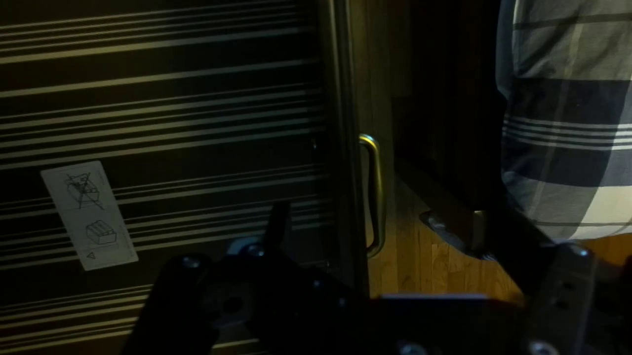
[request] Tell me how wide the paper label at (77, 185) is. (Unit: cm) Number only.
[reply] 4.8
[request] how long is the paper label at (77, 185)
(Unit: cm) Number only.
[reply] 9.5
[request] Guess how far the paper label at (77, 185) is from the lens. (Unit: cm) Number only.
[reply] 29.9
